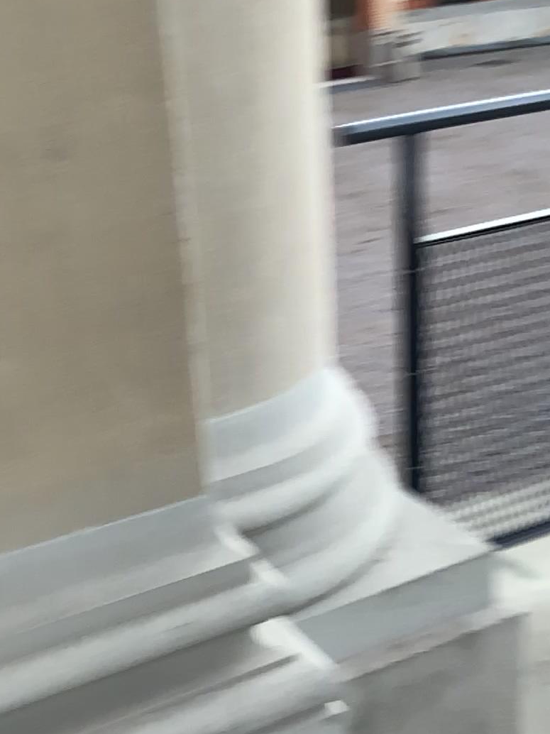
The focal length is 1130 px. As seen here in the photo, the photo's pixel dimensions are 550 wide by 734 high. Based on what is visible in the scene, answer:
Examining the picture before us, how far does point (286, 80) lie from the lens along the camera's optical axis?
4.77ft

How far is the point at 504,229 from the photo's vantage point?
6.70 ft

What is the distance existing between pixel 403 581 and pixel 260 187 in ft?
2.02

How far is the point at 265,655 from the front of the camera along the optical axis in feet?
4.47

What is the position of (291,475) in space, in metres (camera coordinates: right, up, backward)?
(0.02, -0.15, -1.58)

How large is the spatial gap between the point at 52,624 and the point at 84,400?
0.26m

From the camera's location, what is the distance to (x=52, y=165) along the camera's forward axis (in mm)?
1131

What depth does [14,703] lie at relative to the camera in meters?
1.24

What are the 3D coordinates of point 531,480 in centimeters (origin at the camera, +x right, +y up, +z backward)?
(51, -23, -227)

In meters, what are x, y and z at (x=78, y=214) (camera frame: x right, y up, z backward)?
(-0.20, 0.15, -1.15)

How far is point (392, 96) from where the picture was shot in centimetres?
166

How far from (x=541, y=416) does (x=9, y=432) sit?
1.30m

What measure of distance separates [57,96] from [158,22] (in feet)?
0.40

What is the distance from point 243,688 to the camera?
1336 mm

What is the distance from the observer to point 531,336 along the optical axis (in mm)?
2150

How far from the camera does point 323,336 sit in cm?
160

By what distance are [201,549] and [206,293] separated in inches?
12.1
